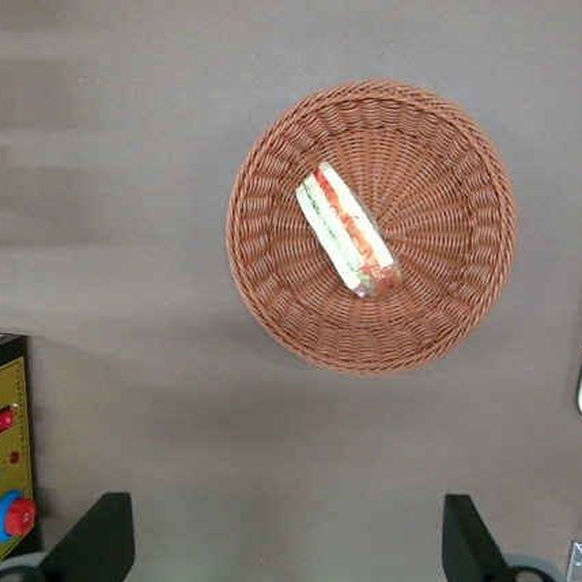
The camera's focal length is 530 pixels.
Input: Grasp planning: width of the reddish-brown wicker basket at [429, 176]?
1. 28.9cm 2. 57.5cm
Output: 1
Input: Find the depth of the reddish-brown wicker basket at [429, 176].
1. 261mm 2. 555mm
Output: 2
